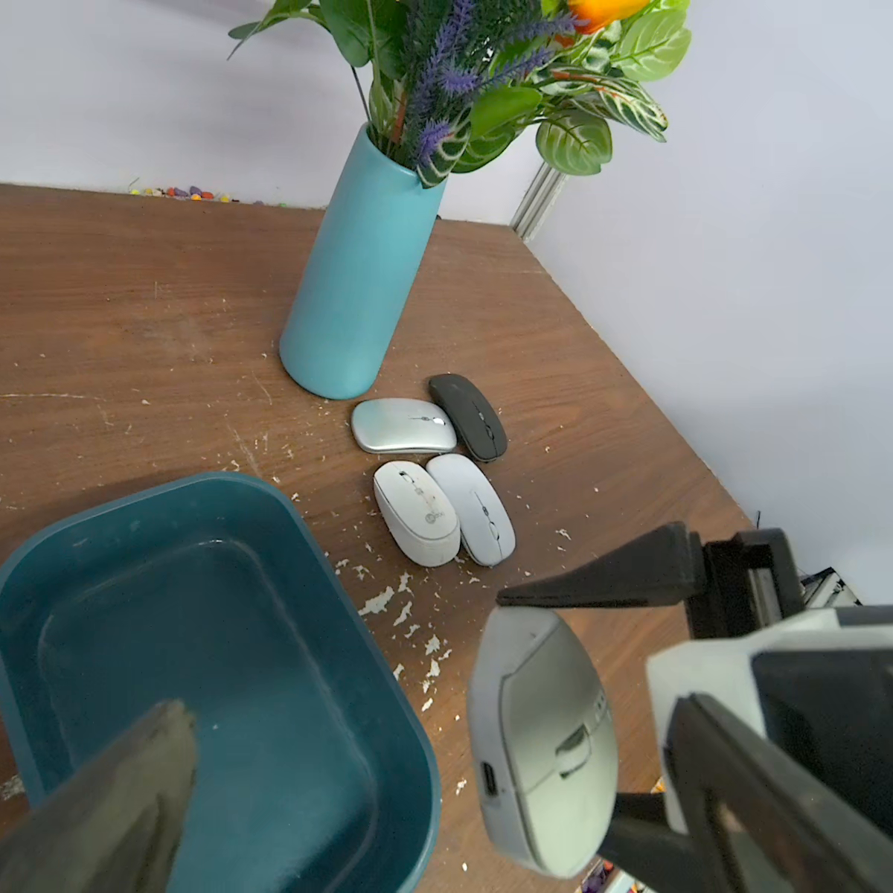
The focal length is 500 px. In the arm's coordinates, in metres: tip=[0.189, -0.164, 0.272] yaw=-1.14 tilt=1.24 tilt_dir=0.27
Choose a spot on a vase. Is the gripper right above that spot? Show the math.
Vase: at (379, 218)
Where the gripper would land: (219, 852)
Error right in the image ~ -0.002 m
Error up in the image ~ 0.323 m
Image right, in the arm's axes = (cos(yaw), sin(yaw)) = (cos(-1.14), sin(-1.14)) = (0.418, -0.909)
Image up, in the arm's axes = (-sin(yaw), cos(yaw)) = (0.909, 0.418)
Move = error right * image right + error up * image up = -0.002 * (0.418, -0.909) + 0.323 * (0.909, 0.418) = (0.293, 0.137) m
Goal = tip + move = (0.189, -0.164) + (0.293, 0.137) = (0.482, -0.027) m
Distance to move = sqrt(0.293**2 + 0.137**2) = 0.323 m
Lined up (within 0.02 m)? 0.323 >= 0.02, so no
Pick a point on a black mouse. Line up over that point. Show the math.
Black mouse: at (458, 398)
Where the gripper would land: (219, 852)
Error right in the image ~ 0.147 m
Error up in the image ~ 0.363 m
Image right, in the arm's axes = (cos(yaw), sin(yaw)) = (cos(-1.14), sin(-1.14)) = (0.418, -0.909)
Image up, in the arm's axes = (-sin(yaw), cos(yaw)) = (0.909, 0.418)
Move = error right * image right + error up * image up = 0.147 * (0.418, -0.909) + 0.363 * (0.909, 0.418) = (0.391, 0.018) m
Goal = tip + move = (0.189, -0.164) + (0.391, 0.018) = (0.580, -0.146) m
Distance to move = sqrt(0.391**2 + 0.018**2) = 0.391 m
Already lined up (within 0.02 m)? 0.391 >= 0.02, so no
